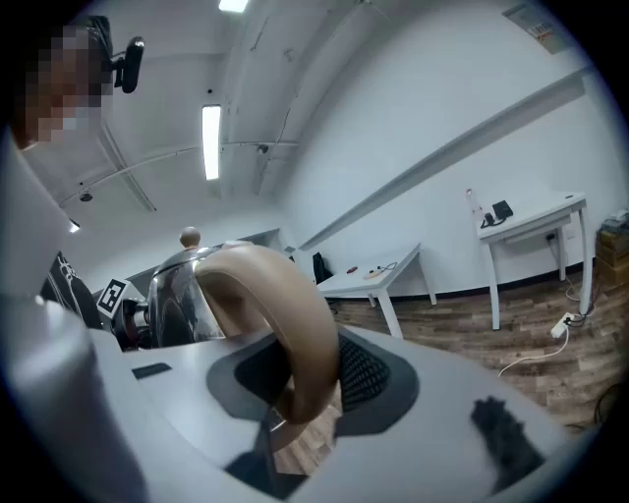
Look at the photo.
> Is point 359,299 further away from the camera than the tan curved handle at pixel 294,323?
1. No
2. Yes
2
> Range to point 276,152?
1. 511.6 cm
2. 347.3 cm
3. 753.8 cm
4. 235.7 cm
4
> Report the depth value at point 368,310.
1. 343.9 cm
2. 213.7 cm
2
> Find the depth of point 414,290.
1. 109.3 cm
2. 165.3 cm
2
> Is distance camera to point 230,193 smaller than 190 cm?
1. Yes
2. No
2
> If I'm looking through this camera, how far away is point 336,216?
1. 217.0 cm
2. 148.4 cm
1
